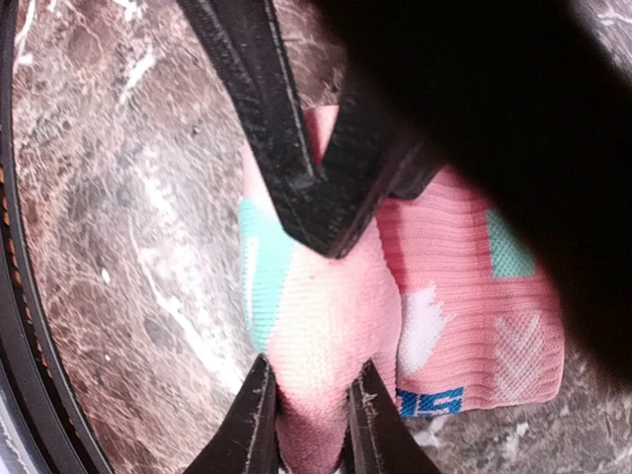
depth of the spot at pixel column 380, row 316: 7.7 cm
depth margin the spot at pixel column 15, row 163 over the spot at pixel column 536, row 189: 3.0 cm
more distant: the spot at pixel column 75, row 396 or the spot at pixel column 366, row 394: the spot at pixel column 75, row 396
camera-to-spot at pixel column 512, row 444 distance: 10.9 cm
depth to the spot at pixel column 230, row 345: 11.6 cm
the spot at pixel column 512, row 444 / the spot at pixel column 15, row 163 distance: 26.9 cm
